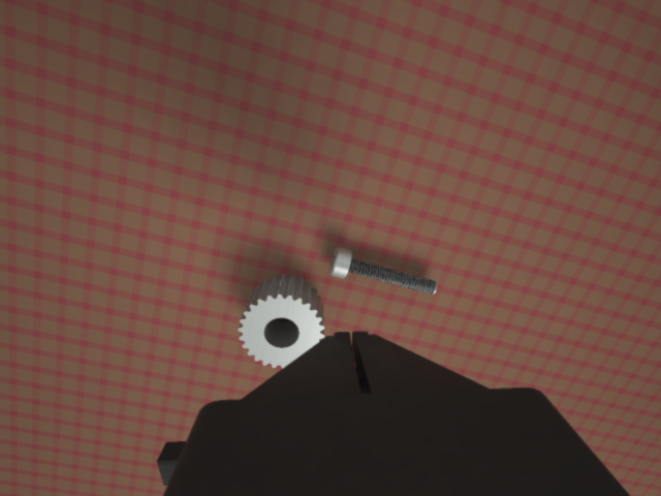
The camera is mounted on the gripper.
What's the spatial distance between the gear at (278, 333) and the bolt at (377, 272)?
Approximately 62 mm
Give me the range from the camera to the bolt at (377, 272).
Approximately 164 mm
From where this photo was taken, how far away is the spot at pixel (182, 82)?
Approximately 142 mm
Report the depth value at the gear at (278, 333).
Approximately 171 mm
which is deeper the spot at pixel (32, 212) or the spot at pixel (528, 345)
The spot at pixel (528, 345)
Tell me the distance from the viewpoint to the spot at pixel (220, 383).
Approximately 194 mm
